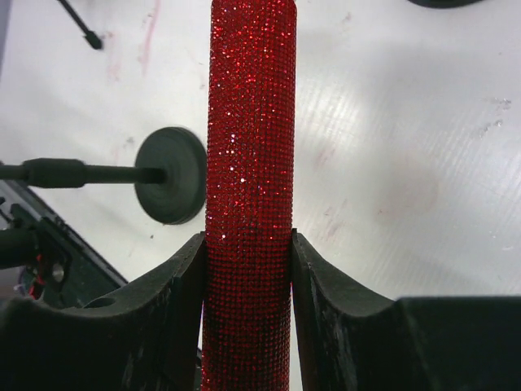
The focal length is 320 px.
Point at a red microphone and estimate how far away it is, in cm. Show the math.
Position in the image: (254, 32)
Edges: (206, 194), (291, 196)
Span in pixels = √((291 − 206)² + (196 − 194)²) = 85 px
Physical span ≈ 3.5 cm
Depth = focal length × physical span ÷ span in pixels = 320 × 3.5 ÷ 85 = 13.2 cm
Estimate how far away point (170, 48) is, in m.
0.362
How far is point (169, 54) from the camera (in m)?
0.363
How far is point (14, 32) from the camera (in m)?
0.559
